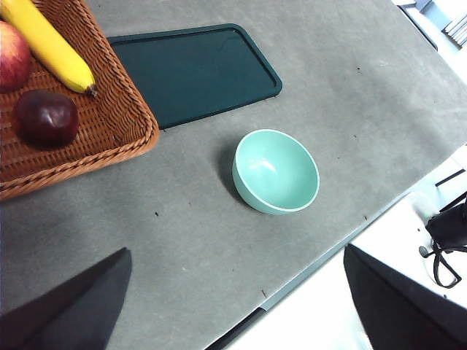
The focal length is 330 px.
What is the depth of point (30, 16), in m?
0.382
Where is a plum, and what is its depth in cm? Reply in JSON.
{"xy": [44, 117], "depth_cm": 32.3}
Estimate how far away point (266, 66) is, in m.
0.588
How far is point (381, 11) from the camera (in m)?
0.895
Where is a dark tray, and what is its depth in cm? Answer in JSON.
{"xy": [192, 71], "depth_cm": 52.0}
